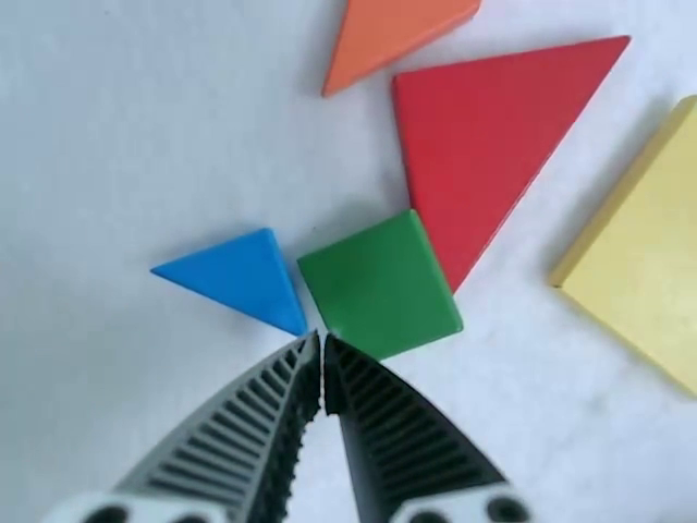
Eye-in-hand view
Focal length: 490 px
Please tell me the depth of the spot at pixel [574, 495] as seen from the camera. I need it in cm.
About 15.3 cm.
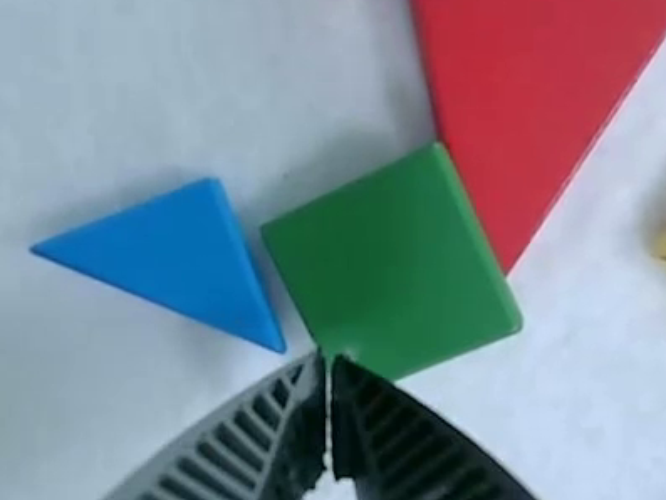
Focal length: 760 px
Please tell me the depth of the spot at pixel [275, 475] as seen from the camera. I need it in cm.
About 10.2 cm.
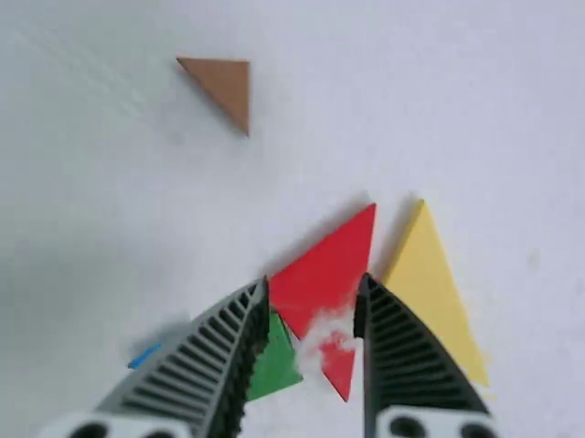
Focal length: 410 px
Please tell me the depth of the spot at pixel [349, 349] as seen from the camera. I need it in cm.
About 19.1 cm.
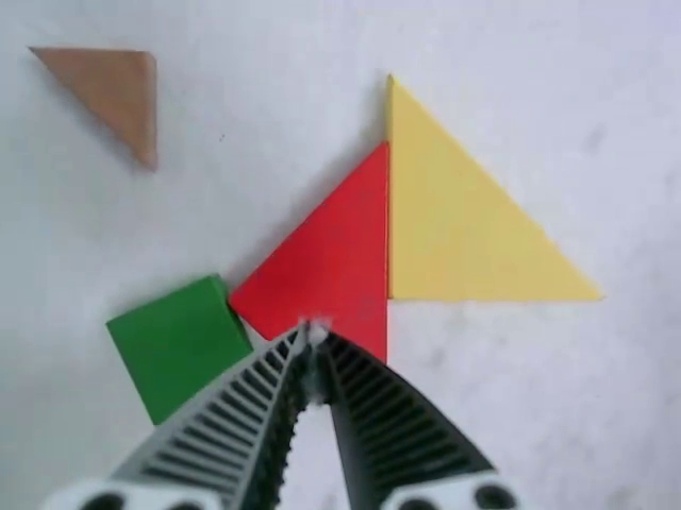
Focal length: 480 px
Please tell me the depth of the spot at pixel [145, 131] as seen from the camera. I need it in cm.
About 13.7 cm.
